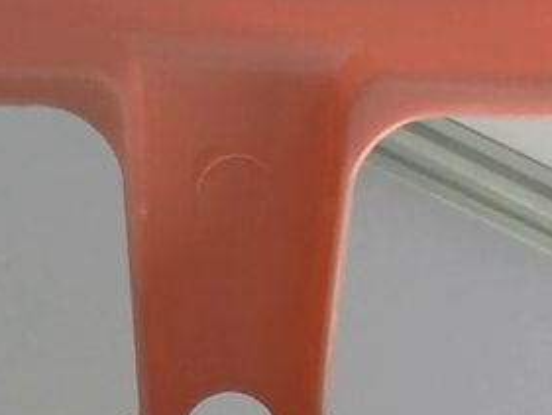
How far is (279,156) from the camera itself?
9.9 cm

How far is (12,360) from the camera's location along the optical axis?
0.418 metres

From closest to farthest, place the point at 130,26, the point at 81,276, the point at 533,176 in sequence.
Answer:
the point at 130,26 → the point at 81,276 → the point at 533,176

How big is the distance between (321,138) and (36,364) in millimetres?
357

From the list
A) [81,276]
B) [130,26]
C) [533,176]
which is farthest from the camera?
[533,176]

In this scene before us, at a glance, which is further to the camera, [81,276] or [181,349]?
[81,276]

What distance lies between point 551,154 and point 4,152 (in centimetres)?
30.7

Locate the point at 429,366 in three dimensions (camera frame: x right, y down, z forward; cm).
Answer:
(8.4, 8.8, 46.4)

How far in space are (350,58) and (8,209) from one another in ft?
1.257

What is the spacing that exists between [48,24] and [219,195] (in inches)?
1.05

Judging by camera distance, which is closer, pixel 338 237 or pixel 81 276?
pixel 338 237

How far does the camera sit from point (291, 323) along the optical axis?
10.7 cm

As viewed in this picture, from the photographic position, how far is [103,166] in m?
0.469

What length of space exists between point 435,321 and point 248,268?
0.387 meters

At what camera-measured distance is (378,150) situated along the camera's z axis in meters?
0.506

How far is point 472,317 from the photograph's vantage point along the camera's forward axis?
481 millimetres

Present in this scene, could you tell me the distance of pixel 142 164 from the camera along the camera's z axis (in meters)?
0.098

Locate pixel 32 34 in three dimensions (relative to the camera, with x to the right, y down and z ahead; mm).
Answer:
(-27, -19, 96)

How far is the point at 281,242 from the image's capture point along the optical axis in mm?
103

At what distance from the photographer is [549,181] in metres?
0.506

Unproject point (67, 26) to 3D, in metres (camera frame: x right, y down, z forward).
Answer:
(-0.023, -0.020, 0.096)
